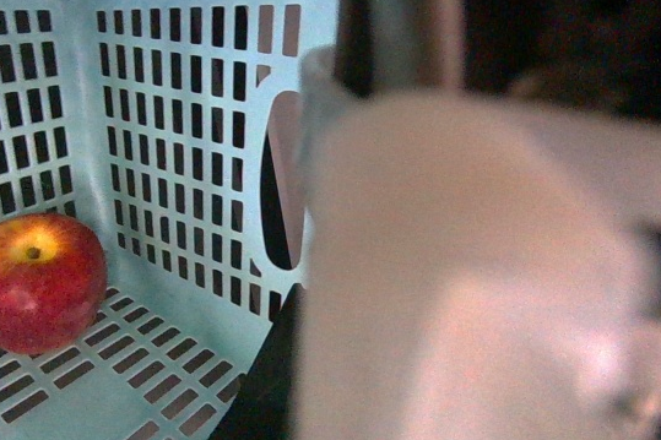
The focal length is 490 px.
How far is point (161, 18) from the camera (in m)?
0.261
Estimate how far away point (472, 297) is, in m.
0.087
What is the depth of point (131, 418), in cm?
26.4
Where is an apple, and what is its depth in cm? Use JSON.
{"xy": [36, 283], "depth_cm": 26.7}
